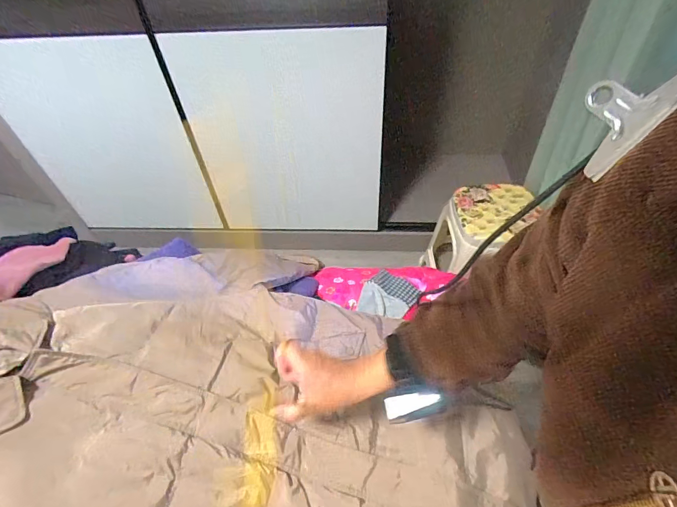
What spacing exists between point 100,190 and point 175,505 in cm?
151.8

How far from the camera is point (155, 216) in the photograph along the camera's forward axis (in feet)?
5.73

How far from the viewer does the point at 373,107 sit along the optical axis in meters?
1.33

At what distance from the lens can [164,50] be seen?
1.05 meters

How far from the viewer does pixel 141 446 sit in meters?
0.49

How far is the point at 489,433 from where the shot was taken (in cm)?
63.5

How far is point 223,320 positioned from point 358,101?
973mm

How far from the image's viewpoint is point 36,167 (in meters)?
1.48

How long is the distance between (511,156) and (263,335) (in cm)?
157.4

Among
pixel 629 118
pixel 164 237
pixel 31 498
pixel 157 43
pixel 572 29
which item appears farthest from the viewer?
pixel 164 237

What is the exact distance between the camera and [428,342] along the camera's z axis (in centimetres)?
43.6

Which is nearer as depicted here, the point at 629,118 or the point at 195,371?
the point at 629,118

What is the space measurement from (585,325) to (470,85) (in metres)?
1.32

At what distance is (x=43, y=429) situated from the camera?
45.9 cm

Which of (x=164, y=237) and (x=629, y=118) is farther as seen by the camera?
(x=164, y=237)

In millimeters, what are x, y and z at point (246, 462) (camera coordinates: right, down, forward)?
(-132, 300, 529)

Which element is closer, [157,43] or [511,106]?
[157,43]

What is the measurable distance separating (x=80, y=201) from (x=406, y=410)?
1.76 meters

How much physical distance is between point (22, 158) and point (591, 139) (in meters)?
1.95

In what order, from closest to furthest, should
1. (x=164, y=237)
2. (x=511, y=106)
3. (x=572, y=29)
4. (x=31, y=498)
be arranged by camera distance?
1. (x=31, y=498)
2. (x=572, y=29)
3. (x=511, y=106)
4. (x=164, y=237)

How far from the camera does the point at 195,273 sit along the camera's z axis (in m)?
0.76

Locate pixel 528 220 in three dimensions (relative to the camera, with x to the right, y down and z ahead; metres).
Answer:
(0.609, -0.106, 1.183)

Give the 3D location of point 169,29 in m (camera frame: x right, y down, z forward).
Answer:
(-0.459, -0.609, 1.001)
